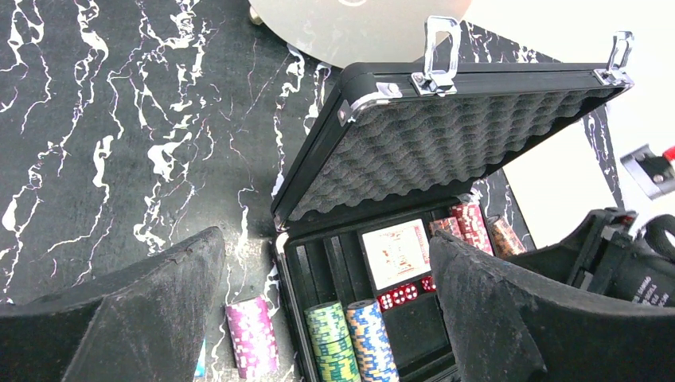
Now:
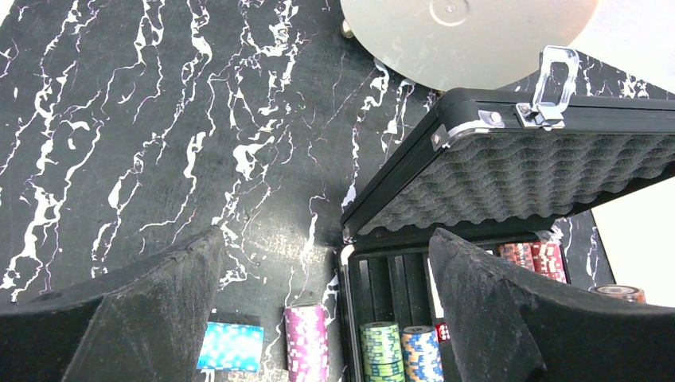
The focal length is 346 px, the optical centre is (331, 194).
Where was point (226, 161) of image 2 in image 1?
[141, 164]
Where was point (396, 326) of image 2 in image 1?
[338, 304]
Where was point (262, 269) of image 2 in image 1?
hidden
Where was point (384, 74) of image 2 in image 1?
[298, 59]
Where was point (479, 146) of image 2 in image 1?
[387, 118]
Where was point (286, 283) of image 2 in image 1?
[225, 281]
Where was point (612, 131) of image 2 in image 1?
[499, 93]
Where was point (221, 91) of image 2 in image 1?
[125, 89]
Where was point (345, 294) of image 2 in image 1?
[285, 283]
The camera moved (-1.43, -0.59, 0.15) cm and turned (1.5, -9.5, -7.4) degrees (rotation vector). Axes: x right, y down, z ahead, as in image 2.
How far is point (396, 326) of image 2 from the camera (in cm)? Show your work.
Match in image 1: (338, 304)
Lens distortion: small
With the camera's turn undone = (338, 304) rotated by (-1.5, 9.5, 7.4) degrees = (381, 319)
Parallax in x = 381 - 396 = -15 px
Pixels from centre = 381 - 331 = 50 px
Depth = (focal length · move right - pixels from centre · move ahead) / parallax = (346 · (-1.43) - 50 · 0.15) / (-15) = (-494.78 - 7.5) / (-15) = -502.28 / (-15) = 33.5 cm
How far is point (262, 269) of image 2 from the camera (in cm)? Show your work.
Match in image 1: hidden, so can't triangulate
Depth by eye ≈ 35.7 cm
